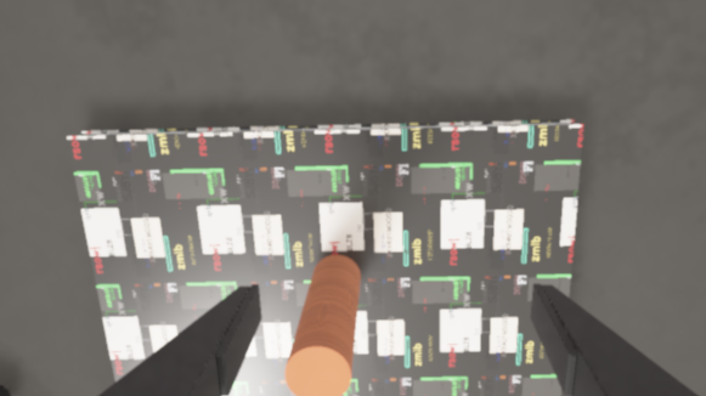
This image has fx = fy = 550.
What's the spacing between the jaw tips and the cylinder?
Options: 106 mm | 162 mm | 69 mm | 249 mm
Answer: 69 mm
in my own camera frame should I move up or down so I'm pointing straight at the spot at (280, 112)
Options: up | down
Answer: up
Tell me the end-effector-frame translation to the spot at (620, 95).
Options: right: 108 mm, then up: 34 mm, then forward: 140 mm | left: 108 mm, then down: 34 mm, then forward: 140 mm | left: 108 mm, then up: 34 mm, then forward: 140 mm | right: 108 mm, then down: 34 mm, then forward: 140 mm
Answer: right: 108 mm, then up: 34 mm, then forward: 140 mm
